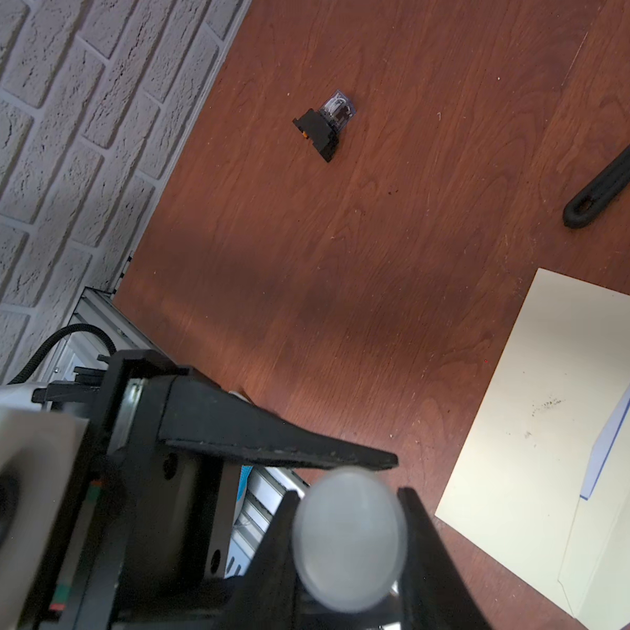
Is a leftward sweep from the image centre the one that risks meeting the flat envelope?
No.
If the flat envelope is the target, which direction of camera turn would correct the aim, right or left?
Right.
Of the left or right border of the picture, which does the letter sit nearer to?
Right.
Of the gripper's right or left sides in the wrist camera view, which one lacks the letter?
Left.
